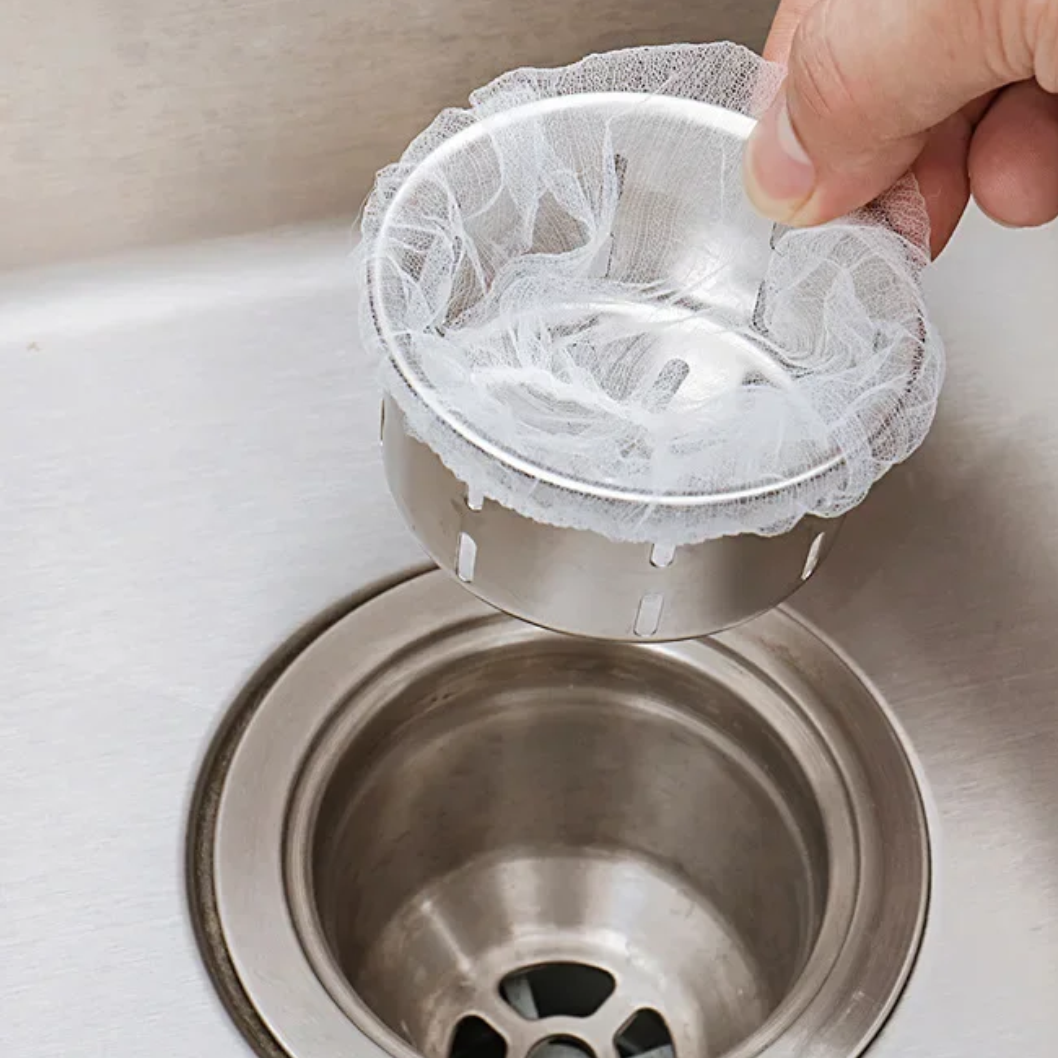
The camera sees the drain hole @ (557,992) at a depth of 41.9 centimeters.
